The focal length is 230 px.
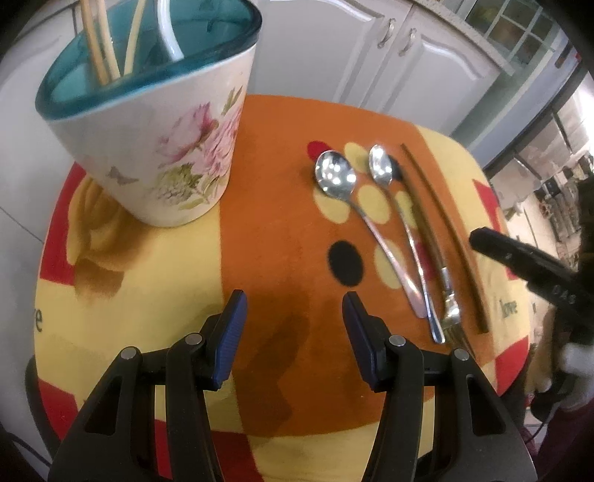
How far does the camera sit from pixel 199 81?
2.38 inches

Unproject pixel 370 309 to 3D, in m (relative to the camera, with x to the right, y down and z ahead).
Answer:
(0.055, 0.048, 0.154)

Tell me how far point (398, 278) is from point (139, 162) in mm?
186

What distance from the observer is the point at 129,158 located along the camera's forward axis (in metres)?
0.071

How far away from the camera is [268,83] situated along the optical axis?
0.547m

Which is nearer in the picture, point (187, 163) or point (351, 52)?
point (187, 163)

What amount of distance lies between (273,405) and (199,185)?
0.140m

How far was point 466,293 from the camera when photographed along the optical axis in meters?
0.178

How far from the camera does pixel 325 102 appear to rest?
0.247 meters

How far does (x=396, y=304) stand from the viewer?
0.522ft

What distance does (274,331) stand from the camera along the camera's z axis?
135mm

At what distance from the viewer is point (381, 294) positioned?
16.0 centimetres

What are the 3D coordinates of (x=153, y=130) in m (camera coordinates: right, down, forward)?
(-0.052, -0.042, 0.065)

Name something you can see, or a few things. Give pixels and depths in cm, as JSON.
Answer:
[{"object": "bare blanket-covered table", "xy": [267, 229], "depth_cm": 16.2}, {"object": "floral holder", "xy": [155, 148], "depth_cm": 7.4}]

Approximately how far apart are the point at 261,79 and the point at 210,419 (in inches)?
28.30

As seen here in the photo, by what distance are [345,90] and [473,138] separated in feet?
1.912

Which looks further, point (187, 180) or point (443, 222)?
point (443, 222)

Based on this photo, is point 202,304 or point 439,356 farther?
point 202,304
